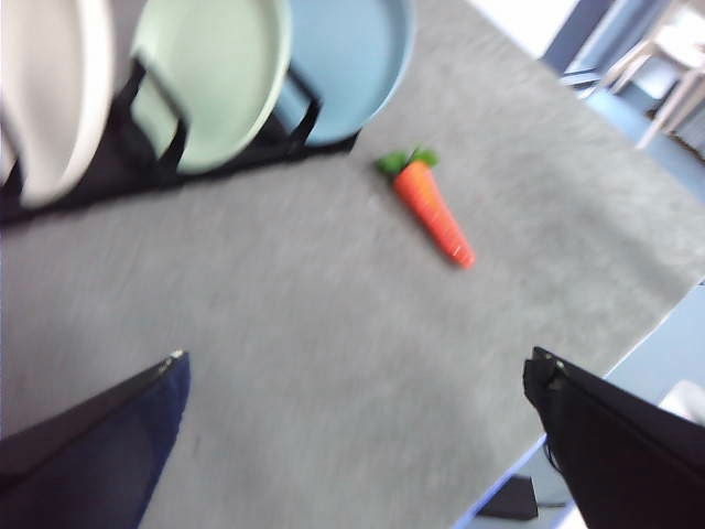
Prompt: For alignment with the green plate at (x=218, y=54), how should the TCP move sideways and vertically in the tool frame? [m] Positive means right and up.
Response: [-0.133, 0.092]

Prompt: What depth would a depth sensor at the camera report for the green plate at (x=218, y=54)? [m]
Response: 0.470

